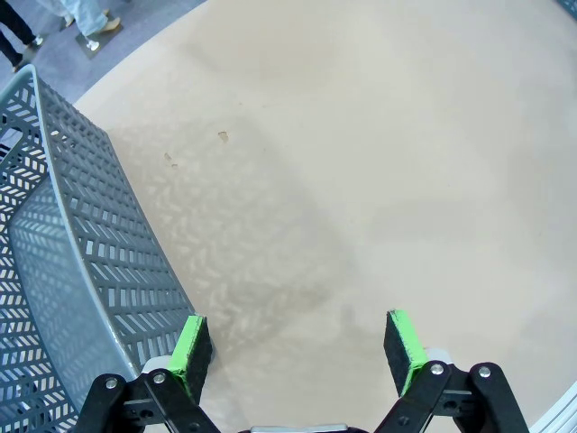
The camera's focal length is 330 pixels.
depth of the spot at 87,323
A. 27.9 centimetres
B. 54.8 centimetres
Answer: A
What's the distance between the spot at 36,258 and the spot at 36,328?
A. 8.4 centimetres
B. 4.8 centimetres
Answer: A
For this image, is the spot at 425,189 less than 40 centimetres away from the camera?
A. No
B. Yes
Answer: B
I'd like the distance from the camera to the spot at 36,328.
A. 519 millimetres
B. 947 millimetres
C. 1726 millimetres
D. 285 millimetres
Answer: D
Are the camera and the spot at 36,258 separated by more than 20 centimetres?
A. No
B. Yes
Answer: B
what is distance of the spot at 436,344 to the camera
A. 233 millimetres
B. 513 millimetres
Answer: A
